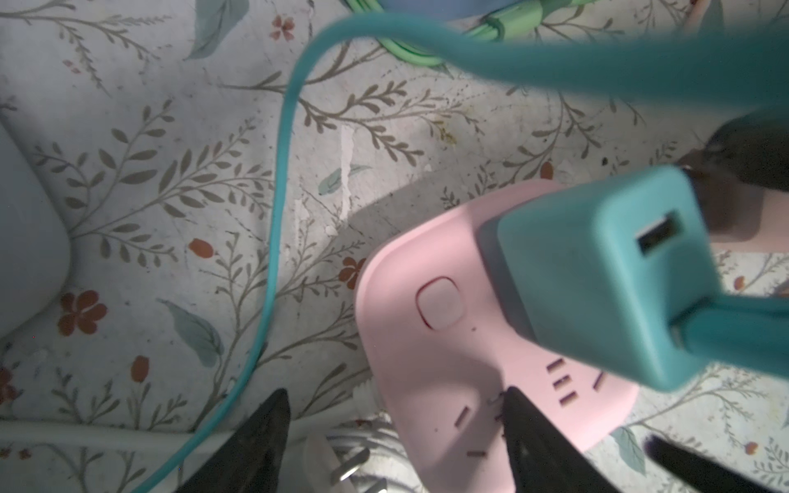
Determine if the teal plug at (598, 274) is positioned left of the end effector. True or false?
false
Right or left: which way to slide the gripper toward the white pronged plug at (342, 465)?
left
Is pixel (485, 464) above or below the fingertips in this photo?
below
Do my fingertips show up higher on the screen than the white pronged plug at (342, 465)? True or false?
true
